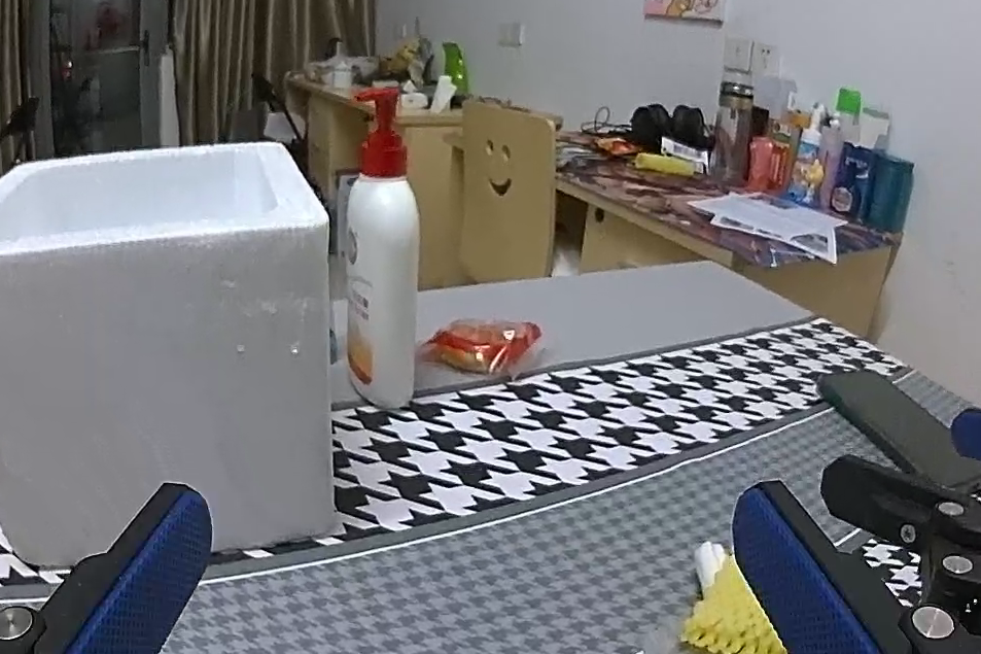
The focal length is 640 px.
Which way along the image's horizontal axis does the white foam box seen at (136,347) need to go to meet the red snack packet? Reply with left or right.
right

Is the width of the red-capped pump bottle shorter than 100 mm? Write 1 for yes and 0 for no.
1

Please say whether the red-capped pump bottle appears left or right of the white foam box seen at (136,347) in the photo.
right

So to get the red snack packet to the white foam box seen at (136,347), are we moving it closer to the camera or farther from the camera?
closer

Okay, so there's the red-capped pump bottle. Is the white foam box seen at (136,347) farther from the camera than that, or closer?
closer

